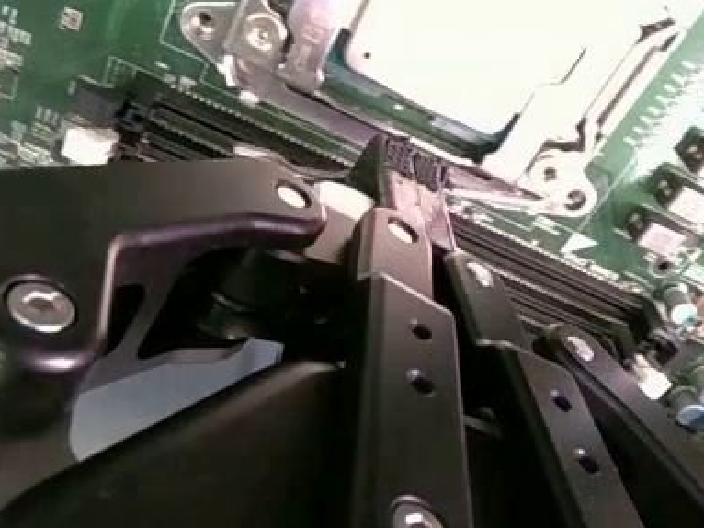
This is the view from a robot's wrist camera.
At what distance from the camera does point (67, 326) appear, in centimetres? 7.2 centimetres or so.
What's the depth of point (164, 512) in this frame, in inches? I'd say 2.5 inches.
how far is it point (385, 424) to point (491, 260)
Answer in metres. Somewhere around 0.110 metres.
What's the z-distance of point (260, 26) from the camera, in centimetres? Estimated at 14.9 centimetres.
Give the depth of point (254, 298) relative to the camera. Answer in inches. Estimated at 4.5 inches.
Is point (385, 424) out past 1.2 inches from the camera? Yes.
